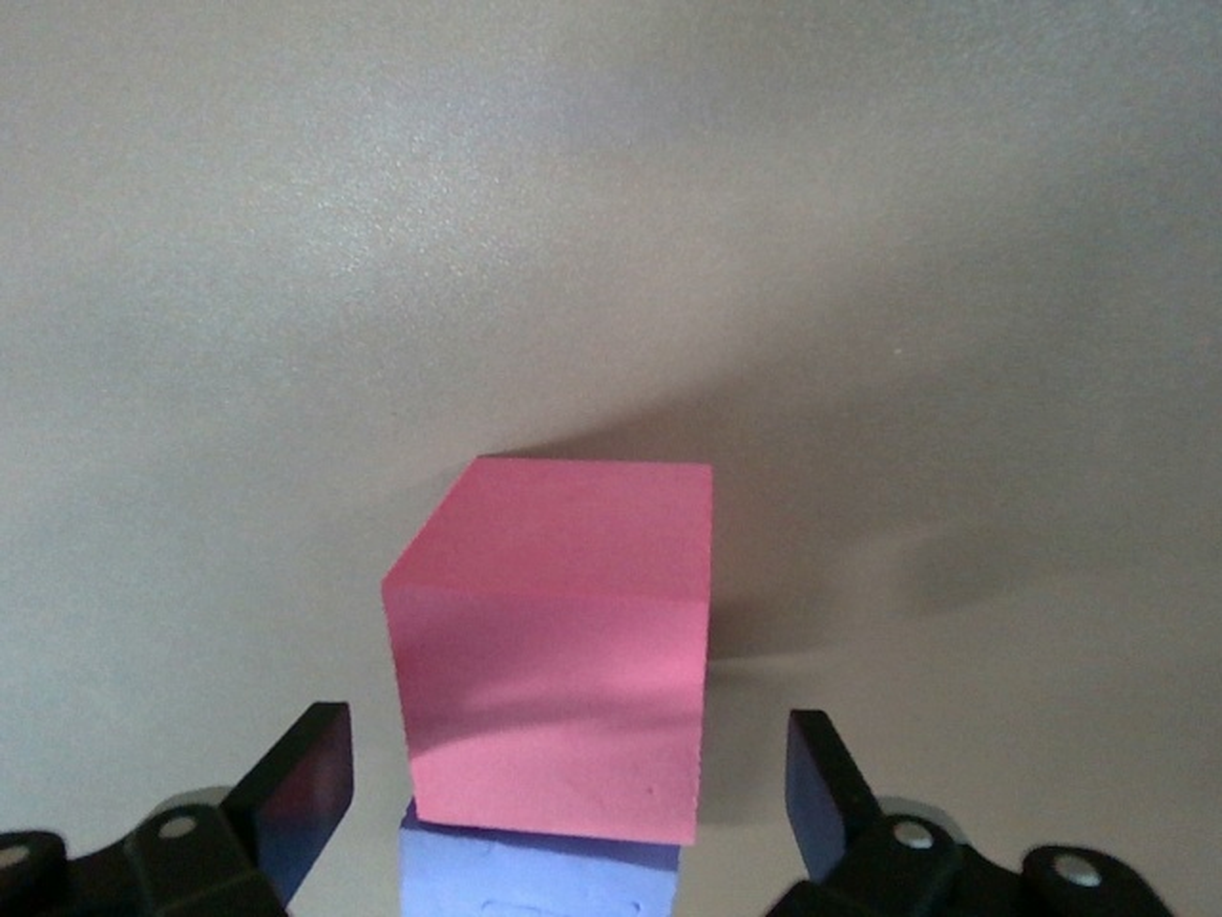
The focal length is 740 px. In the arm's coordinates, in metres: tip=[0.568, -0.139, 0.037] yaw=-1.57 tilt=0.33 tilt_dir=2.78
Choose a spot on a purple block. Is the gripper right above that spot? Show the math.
Purple block: pixel (545, 877)
Going straight down, the gripper lands at: (570, 746)
Offset right in the picture: about -0.004 m
Offset up in the picture: about -0.024 m
Picture right, in the arm's axes = (cos(yaw), sin(yaw)) = (cos(-1.57), sin(-1.57)) = (0.001, -1.000)
Picture up, in the arm's axes = (-sin(yaw), cos(yaw)) = (1.000, 0.001)
Move = offset right * picture right + offset up * picture up = -0.004 * (0.001, -1.000) + (-0.024) * (1.000, 0.001) = (-0.024, 0.004) m
New position = tip + move = (0.568, -0.139) + (-0.024, 0.004) = (0.544, -0.135) m
Length of the move = sqrt((-0.024)^2 + 0.004^2) = 0.024 m
Lined up (within 0.02 m)? 0.024 >= 0.02, so no
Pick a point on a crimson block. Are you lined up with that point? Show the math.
Crimson block: pixel (556, 652)
Going straight down, the gripper lands at: (570, 746)
Offset right in the picture: about 0.001 m
Offset up in the picture: about 0.038 m
Picture right, in the arm's axes = (cos(yaw), sin(yaw)) = (cos(-1.57), sin(-1.57)) = (0.001, -1.000)
Picture up, in the arm's axes = (-sin(yaw), cos(yaw)) = (1.000, 0.001)
Move = offset right * picture right + offset up * picture up = 0.001 * (0.001, -1.000) + 0.038 * (1.000, 0.001) = (0.038, -0.001) m
New position = tip + move = (0.568, -0.139) + (0.038, -0.001) = (0.606, -0.140) m
Length of the move = sqrt(0.038^2 + (-0.001)^2) = 0.038 m
Lined up (within 0.02 m)? 0.038 >= 0.02, so no
